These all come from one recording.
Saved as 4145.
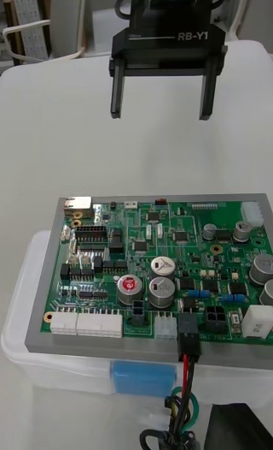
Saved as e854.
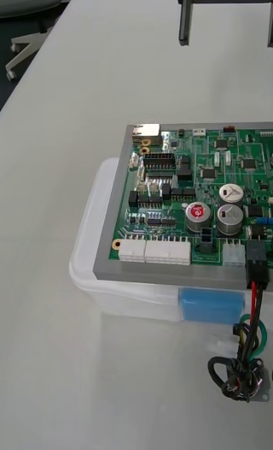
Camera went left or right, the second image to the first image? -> Right.
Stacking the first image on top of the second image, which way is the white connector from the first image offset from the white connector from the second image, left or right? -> Left.
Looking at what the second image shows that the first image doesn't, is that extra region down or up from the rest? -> Down.
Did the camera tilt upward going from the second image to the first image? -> Yes.
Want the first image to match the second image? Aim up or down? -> Down.
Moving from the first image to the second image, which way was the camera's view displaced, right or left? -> Left.
